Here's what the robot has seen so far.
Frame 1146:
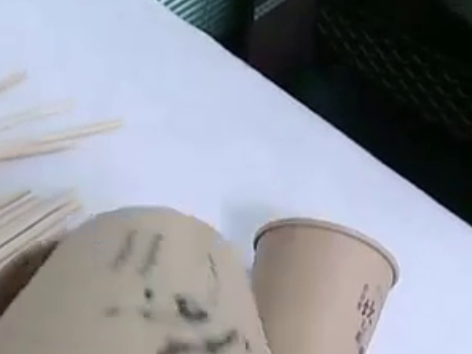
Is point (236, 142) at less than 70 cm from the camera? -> yes
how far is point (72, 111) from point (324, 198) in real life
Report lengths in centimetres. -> 17.1 cm
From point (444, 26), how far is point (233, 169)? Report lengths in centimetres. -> 31.9 cm
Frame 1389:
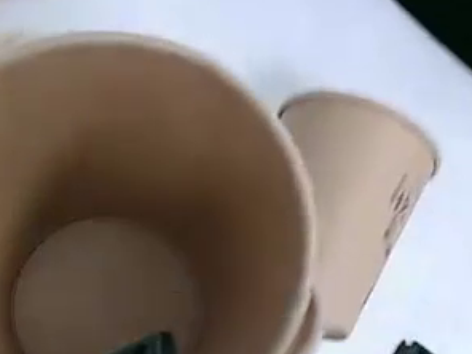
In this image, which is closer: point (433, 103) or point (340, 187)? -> point (340, 187)
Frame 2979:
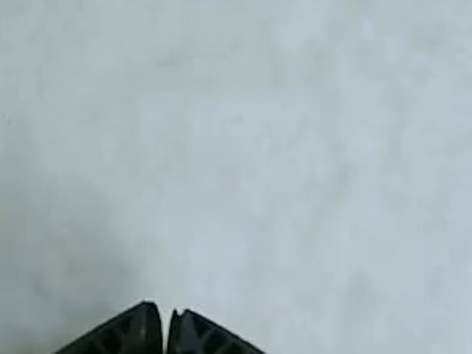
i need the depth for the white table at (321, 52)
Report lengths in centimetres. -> 16.1 cm
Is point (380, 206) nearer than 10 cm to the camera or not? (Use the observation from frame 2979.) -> no
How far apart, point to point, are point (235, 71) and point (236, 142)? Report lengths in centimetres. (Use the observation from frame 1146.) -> 6.5 cm
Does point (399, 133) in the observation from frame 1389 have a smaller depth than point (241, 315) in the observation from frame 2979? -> no
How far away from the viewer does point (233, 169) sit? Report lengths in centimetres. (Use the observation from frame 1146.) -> 46.4 cm
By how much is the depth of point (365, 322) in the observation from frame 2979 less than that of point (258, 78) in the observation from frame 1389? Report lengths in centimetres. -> 22.9 cm
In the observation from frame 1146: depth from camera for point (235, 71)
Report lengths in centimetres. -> 51.6 cm
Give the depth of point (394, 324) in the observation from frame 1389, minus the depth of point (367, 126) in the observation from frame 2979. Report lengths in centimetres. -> 19.2 cm
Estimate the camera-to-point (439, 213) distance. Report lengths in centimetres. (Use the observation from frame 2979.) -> 16.9 cm
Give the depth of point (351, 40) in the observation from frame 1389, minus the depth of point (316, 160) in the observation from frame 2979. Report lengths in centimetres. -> 25.9 cm
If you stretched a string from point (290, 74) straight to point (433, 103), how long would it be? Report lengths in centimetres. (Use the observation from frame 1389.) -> 8.5 cm
